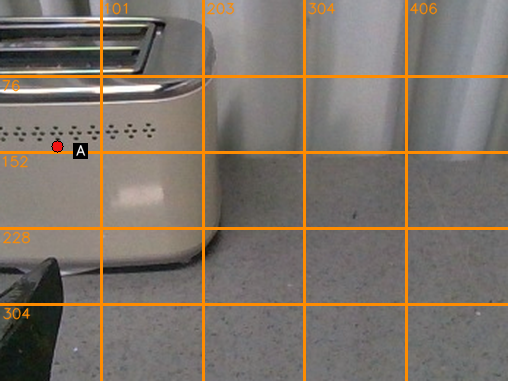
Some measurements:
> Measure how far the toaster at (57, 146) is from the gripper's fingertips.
35.9 cm
